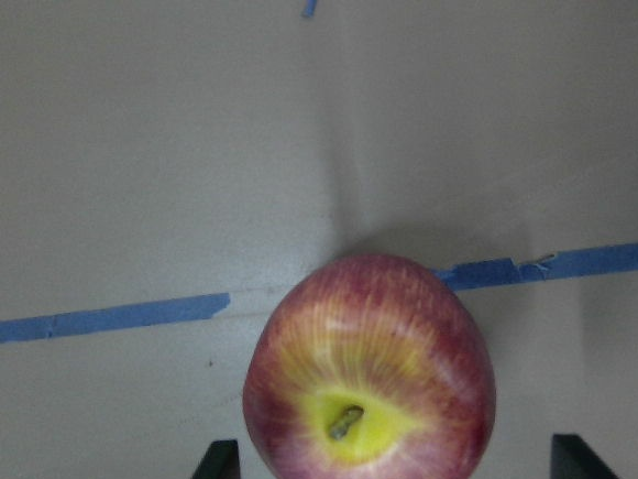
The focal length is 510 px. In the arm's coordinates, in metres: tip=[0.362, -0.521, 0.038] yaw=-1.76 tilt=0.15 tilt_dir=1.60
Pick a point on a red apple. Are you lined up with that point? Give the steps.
Red apple: pixel (370, 393)
Where the gripper would land: (391, 448)
Offset right in the picture ≈ -0.003 m
Offset up in the picture ≈ 0.029 m
Picture right, in the arm's axes = (cos(yaw), sin(yaw)) = (cos(-1.76), sin(-1.76)) = (-0.188, -0.982)
Picture up, in the arm's axes = (-sin(yaw), cos(yaw)) = (0.982, -0.188)
Move = offset right × picture right + offset up × picture up = -0.003 × (-0.188, -0.982) + 0.029 × (0.982, -0.188) = (0.029, -0.003) m
New position = tip + move = (0.362, -0.521) + (0.029, -0.003) = (0.391, -0.524) m
Length of the move = √(0.029² + (-0.003)²) = 0.029 m
Lined up (within 0.02 m)? 0.029 ≥ 0.02, so no
